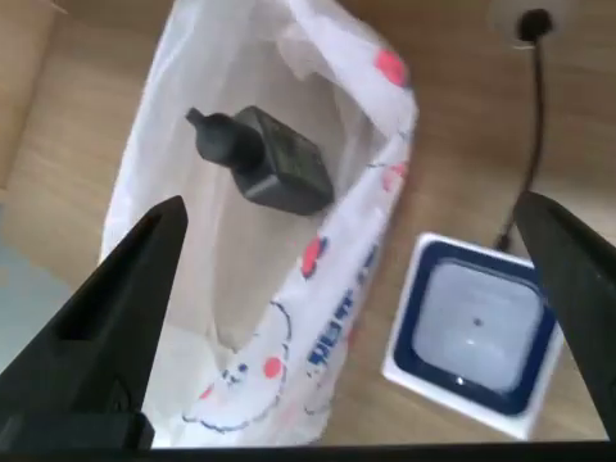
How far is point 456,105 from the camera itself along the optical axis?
0.325 m

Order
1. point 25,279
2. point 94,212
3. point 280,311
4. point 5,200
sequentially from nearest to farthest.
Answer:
point 280,311 < point 94,212 < point 5,200 < point 25,279

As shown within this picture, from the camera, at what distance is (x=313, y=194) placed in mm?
325

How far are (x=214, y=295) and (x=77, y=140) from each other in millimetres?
318

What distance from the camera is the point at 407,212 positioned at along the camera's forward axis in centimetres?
33.4

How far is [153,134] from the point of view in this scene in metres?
0.282

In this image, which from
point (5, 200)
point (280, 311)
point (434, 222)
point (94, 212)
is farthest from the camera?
point (5, 200)

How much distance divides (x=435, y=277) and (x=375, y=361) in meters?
0.110

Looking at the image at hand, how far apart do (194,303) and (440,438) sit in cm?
22.4

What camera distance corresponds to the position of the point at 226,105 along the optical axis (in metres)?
0.324

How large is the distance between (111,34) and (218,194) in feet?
1.118

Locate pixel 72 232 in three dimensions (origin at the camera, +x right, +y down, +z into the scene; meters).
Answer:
(-0.291, 0.002, 0.521)

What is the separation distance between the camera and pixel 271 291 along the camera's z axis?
38.2 cm

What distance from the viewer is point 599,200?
10.81 inches

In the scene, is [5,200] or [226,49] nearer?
[226,49]

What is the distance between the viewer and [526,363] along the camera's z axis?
0.230 m

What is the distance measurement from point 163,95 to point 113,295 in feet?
0.720

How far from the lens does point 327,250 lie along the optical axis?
0.259 metres

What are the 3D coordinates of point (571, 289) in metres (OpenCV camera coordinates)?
(0.059, 0.013, 0.091)

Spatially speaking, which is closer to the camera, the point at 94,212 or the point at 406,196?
the point at 406,196

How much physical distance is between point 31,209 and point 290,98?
42.0 cm

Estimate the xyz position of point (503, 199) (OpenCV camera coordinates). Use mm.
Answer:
(142, -23, 300)
